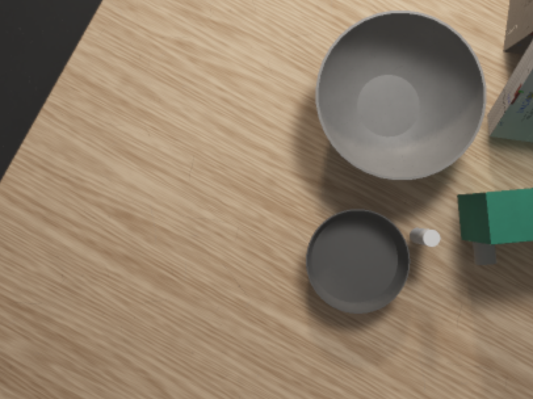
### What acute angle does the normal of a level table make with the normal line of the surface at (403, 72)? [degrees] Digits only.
14

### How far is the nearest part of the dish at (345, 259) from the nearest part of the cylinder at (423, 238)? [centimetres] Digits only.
1.2

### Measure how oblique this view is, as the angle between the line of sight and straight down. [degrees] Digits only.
1

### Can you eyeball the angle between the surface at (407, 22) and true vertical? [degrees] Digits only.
17

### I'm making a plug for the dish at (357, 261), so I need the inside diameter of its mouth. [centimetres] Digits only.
11.8

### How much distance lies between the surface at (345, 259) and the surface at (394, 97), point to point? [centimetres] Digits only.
20.5

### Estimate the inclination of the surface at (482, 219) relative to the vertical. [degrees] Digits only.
1

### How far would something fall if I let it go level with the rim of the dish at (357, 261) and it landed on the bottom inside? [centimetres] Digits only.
2.6

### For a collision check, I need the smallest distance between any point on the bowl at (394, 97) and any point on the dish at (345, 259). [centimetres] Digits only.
4.6

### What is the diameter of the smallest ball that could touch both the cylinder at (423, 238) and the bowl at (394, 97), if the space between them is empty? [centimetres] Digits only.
5.9

